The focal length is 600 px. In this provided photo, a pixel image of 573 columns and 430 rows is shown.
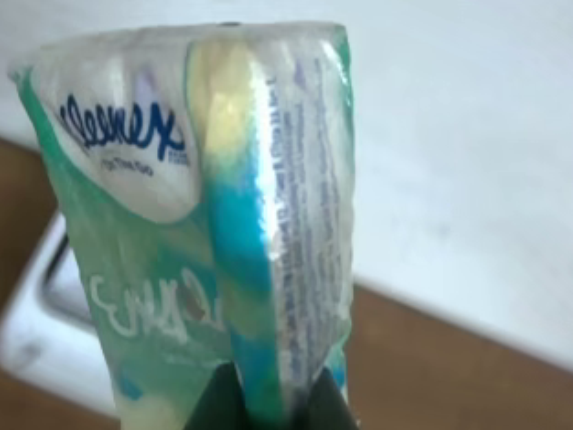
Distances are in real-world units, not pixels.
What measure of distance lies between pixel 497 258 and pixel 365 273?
0.099m

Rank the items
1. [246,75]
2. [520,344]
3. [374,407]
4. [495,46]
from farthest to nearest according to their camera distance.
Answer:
[520,344] → [374,407] → [495,46] → [246,75]

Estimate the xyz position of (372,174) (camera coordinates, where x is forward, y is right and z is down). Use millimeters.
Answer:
(347, 50, -24)

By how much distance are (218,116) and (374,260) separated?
369 mm

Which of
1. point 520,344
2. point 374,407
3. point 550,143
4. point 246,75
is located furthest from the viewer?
point 520,344

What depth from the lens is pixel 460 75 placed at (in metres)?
0.269

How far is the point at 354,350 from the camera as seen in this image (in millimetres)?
429

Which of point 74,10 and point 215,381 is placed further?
point 74,10

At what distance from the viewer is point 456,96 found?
0.279m

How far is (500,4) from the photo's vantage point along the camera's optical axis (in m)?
0.233

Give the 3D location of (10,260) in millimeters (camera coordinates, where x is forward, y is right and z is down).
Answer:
(370, -174, 29)

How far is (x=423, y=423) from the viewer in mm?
424

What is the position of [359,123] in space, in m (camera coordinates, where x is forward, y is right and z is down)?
(0.312, 0.038, -0.048)

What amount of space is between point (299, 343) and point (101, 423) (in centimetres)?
30.6

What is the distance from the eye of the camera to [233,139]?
69mm

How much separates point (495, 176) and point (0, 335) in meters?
0.271

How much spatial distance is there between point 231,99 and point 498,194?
29.3 cm

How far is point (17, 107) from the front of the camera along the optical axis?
14.89 inches

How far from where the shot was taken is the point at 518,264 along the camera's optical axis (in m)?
0.386

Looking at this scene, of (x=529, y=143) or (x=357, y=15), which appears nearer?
(x=357, y=15)

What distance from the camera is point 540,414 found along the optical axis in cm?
46.2

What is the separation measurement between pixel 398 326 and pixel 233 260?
0.394m
